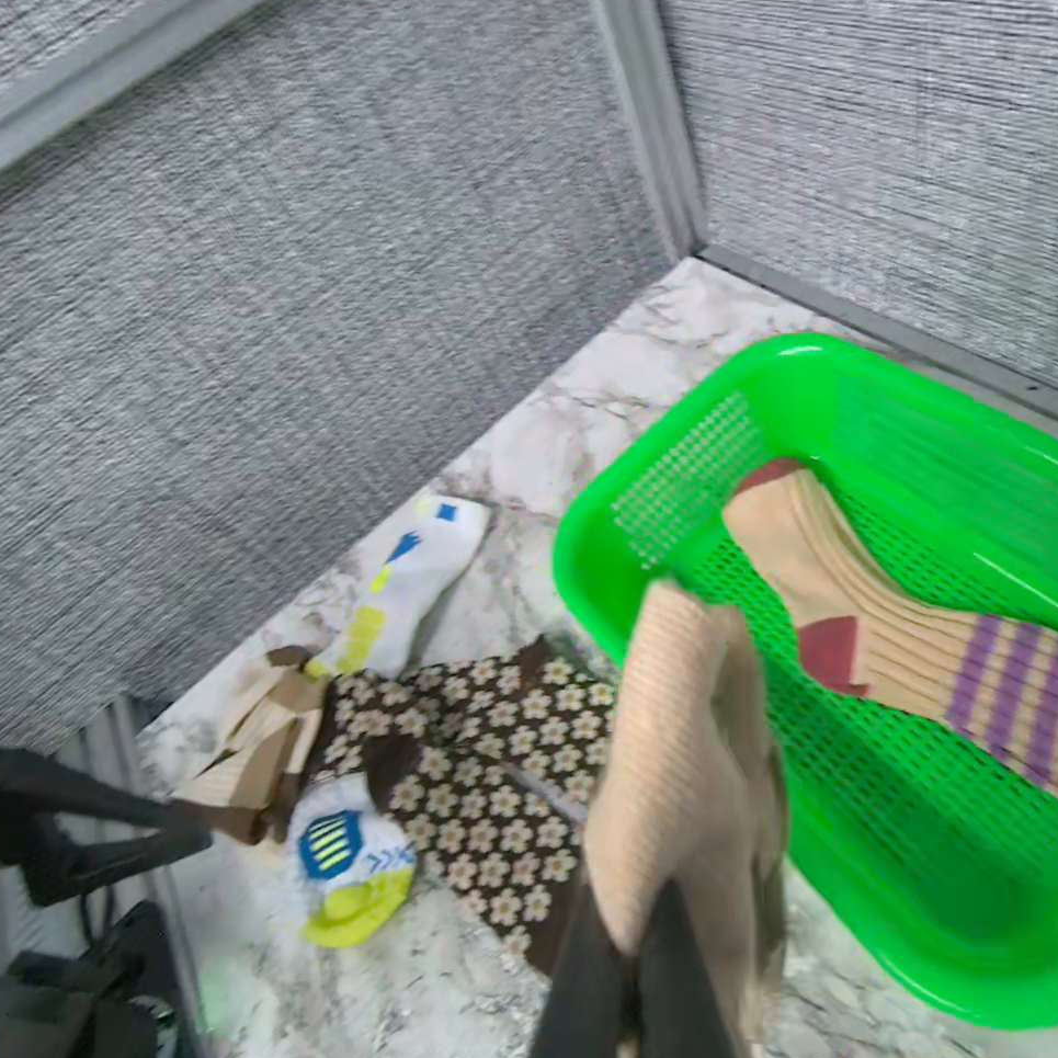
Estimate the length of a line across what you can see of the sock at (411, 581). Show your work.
Actual size ≈ 17.0 cm
Edge pixels: (352, 671), (465, 501)
Size in pixels = √((465 − 352)² + (671 − 501)²) = 204 px
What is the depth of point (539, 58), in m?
0.686
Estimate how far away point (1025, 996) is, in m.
0.296
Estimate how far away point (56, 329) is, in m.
0.563
